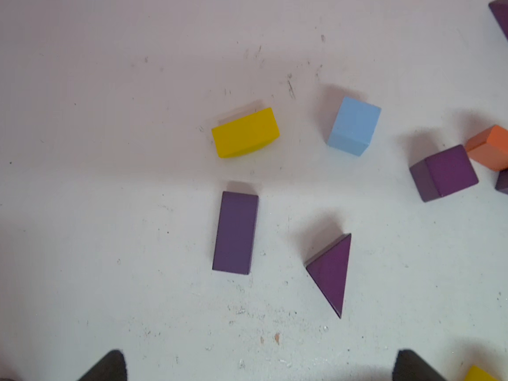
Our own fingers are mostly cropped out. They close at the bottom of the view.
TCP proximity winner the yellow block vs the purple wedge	purple wedge
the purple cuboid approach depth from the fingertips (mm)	138
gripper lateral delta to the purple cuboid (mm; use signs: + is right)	-20
